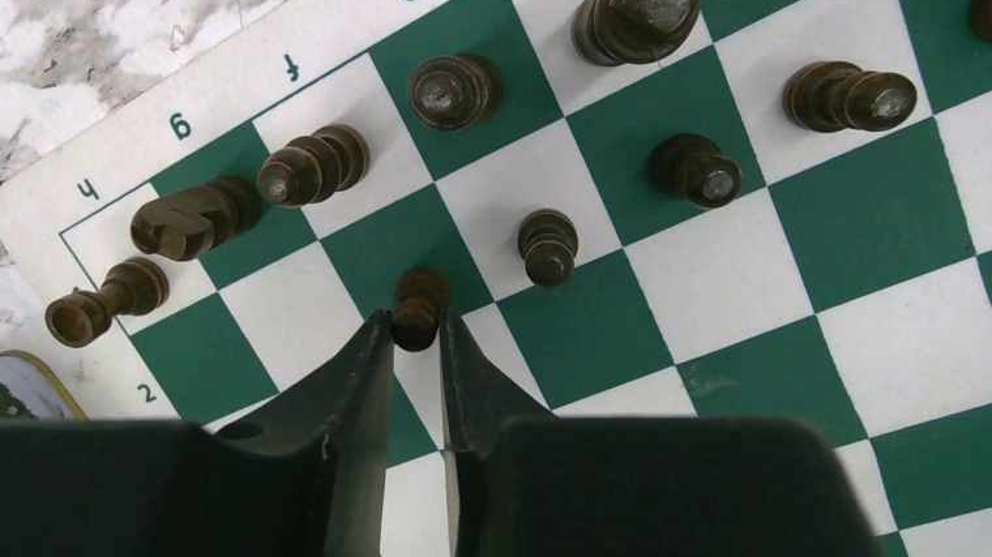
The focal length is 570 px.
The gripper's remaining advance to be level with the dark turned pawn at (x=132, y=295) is 0.5 inches.
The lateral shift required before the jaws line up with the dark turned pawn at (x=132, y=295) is 3.2 inches left.
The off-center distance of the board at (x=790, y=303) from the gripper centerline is 3.8 inches right.
